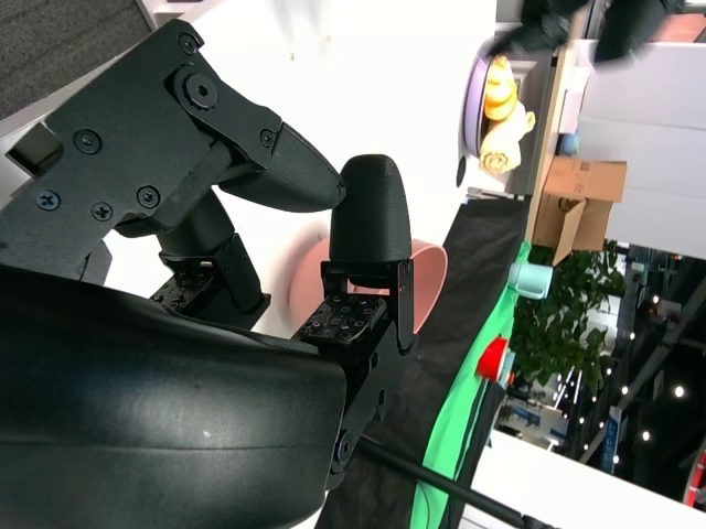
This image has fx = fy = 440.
1. Which is the far one, the surface at [597, 291] or the surface at [498, 331]?
The surface at [597, 291]
2. Which of the two, the surface at [631, 173] or the surface at [665, 83], is further from the camera?
The surface at [631, 173]
3. How far into the scene is the surface at [632, 295], counting from the camera? A rough figure will do. Write numbers in words.
Four hundred seventy-two centimetres
4. How far does the surface at [547, 181] lie from the point of view of this shot? A rough figure will do. Write numbers in words.
One hundred eighty-seven centimetres
